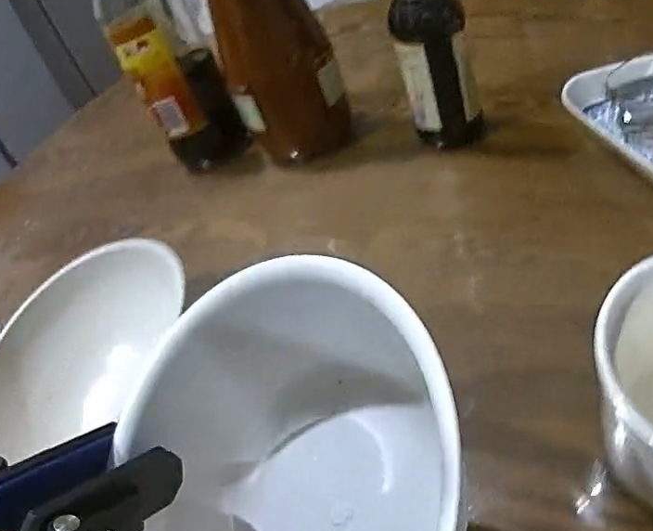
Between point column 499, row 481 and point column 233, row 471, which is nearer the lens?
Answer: Point column 233, row 471
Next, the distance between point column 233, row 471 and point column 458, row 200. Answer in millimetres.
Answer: 216 mm
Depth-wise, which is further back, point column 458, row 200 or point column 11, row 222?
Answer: Point column 11, row 222
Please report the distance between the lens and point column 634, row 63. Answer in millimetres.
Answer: 338 mm
